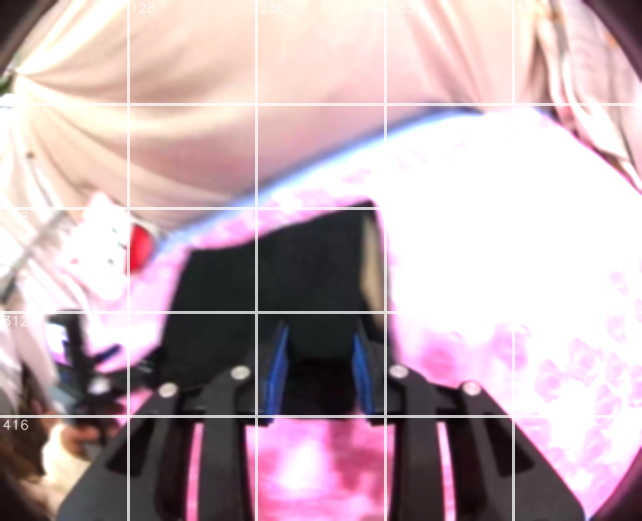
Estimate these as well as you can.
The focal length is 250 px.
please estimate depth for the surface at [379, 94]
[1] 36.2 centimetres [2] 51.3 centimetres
[1]
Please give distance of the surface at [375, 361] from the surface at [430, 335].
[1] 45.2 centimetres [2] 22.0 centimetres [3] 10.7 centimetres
[3]
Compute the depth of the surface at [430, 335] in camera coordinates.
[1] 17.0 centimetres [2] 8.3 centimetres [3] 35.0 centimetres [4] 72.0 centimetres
[1]
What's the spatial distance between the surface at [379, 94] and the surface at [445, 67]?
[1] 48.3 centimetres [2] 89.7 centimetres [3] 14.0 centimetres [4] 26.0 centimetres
[3]
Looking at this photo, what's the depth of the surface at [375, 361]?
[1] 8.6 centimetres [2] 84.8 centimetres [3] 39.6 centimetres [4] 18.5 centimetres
[1]
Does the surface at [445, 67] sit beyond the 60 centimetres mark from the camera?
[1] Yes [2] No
[2]
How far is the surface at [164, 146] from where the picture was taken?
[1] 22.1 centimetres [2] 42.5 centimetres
[2]
